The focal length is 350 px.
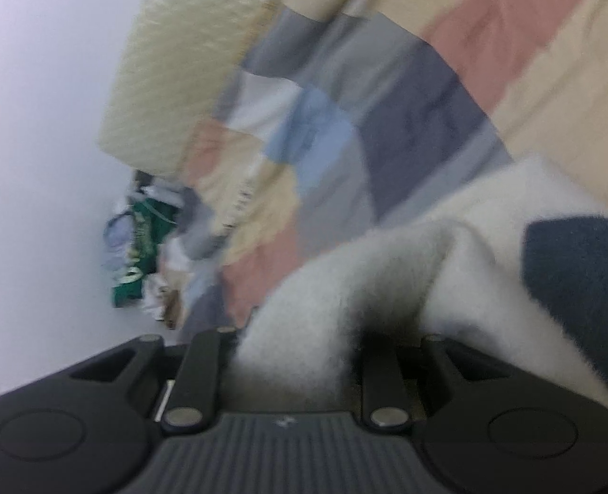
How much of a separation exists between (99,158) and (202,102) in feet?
2.06

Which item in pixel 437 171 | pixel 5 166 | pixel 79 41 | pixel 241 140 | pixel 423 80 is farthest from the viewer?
pixel 5 166

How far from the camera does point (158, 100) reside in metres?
1.09

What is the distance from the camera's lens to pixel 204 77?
1.03 metres

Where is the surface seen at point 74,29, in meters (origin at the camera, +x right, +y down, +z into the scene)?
(-0.843, -0.799, 0.906)

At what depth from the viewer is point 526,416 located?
0.05 metres

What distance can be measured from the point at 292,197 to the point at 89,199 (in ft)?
4.53

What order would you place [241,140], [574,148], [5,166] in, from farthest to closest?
1. [5,166]
2. [241,140]
3. [574,148]

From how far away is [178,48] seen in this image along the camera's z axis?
0.95 m

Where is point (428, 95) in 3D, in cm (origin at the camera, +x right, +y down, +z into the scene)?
(14.3, -17.1, 35.7)

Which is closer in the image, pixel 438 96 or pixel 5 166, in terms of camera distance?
pixel 438 96

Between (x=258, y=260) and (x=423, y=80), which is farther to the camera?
(x=258, y=260)

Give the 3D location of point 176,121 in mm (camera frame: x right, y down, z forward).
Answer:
(-457, -451, 1149)

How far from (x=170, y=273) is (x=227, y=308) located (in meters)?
0.58

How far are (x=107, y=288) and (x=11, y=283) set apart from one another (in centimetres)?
46.6

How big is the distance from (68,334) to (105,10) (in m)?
1.28

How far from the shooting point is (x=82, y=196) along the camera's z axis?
1.49m

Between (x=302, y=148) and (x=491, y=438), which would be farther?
(x=302, y=148)

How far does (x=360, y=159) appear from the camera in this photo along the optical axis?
44.7cm

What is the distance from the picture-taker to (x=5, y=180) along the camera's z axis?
1.23m

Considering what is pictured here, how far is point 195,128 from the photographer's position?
1175mm

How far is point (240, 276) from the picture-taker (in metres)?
0.69

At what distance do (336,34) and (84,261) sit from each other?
4.717 ft
